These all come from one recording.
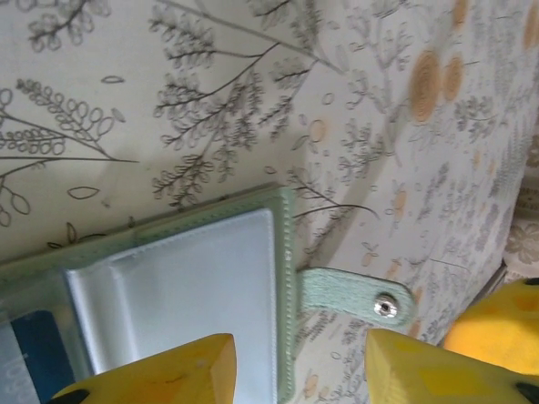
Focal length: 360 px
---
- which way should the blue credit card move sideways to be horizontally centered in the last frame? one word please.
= right
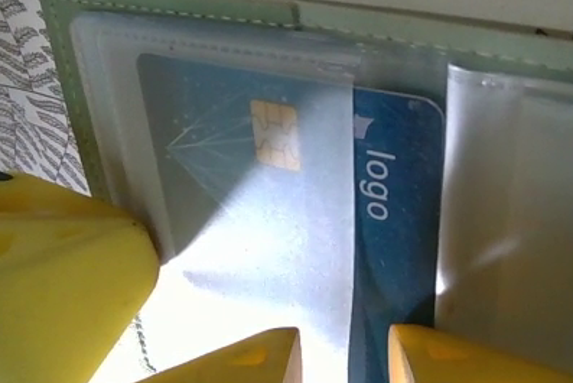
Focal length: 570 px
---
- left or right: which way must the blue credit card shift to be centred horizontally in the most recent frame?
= left
